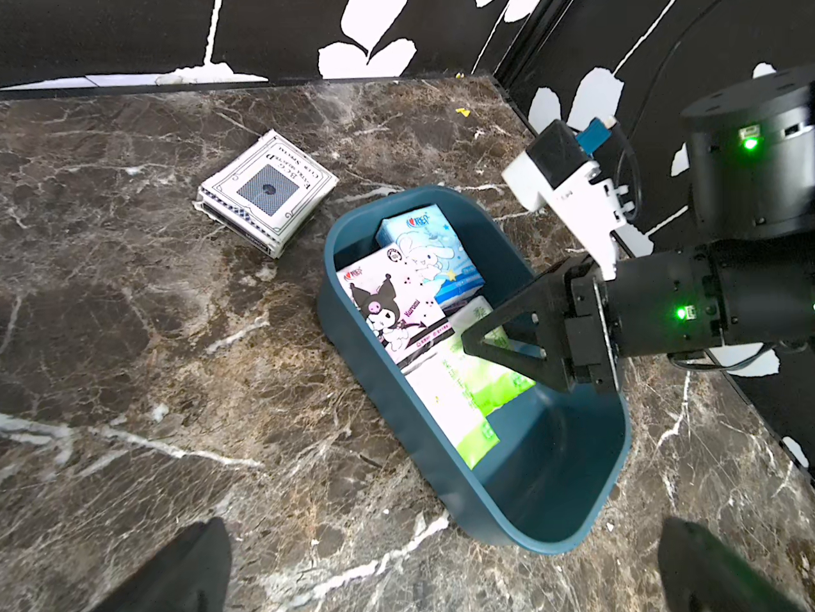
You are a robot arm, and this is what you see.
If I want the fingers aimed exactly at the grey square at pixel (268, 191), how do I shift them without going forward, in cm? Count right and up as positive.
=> [-13.8, 0.8]
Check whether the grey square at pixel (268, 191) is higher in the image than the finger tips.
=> yes
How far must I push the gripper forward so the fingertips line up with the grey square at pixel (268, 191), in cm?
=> 26.2
